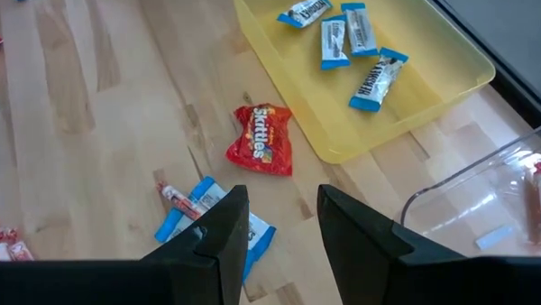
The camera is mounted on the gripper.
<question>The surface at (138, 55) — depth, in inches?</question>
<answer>14.5 inches</answer>
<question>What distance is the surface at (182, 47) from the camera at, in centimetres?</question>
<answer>37.6 centimetres</answer>
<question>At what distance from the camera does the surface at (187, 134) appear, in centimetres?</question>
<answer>32.3 centimetres</answer>
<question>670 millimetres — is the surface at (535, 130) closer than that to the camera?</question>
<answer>Yes</answer>
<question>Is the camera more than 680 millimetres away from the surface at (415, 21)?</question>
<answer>No</answer>
